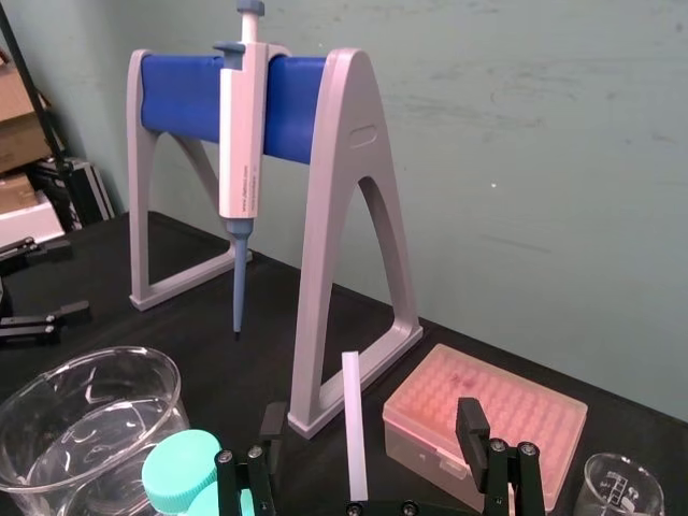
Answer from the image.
What's the camera's distance to the point at [117, 286] (centimeters)?
Somewhere near 54.9 centimeters.
Please compare the point at [672, 38] and the point at [586, 442] and say which is nearer to the camera.
Should be the point at [586, 442].
Please identify which of the point at [62, 468] and the point at [342, 253] is nearest the camera.
That's the point at [62, 468].
